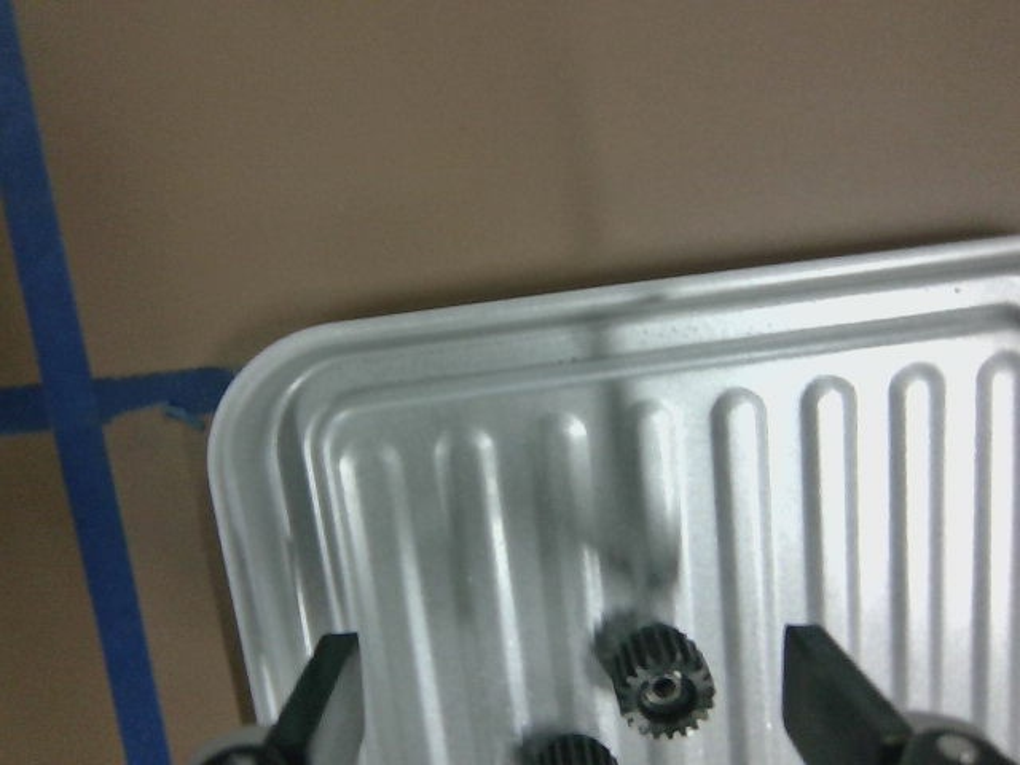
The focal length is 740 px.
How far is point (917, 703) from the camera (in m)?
0.183
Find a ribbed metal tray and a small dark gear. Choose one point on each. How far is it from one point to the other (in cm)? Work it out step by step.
Ribbed metal tray: at (735, 455), depth: about 16.7 cm
Small dark gear: at (660, 673), depth: about 16.5 cm
Offset across the image: about 5.1 cm
Depth offset = 16.7 - 16.5 = 0.2 cm
Total distance = sqrt(offset across the image^2 + depth offset^2) = sqrt(5.1^2 + 0.2^2) = 5.1 cm
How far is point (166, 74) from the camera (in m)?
0.145
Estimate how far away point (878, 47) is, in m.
0.154
